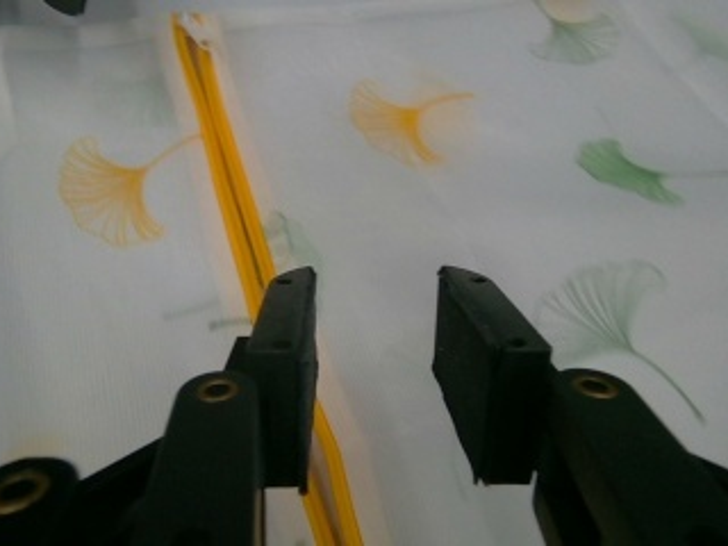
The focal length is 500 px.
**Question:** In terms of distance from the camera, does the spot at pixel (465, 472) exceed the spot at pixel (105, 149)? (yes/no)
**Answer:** no

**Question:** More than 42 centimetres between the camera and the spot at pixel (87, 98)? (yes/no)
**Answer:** no

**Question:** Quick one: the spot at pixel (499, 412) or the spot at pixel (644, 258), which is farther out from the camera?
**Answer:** the spot at pixel (644, 258)

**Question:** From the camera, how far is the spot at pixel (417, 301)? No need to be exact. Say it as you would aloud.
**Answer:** nineteen centimetres

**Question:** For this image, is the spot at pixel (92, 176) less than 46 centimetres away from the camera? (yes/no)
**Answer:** yes

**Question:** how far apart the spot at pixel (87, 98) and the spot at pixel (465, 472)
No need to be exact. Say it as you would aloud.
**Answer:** twenty-one centimetres

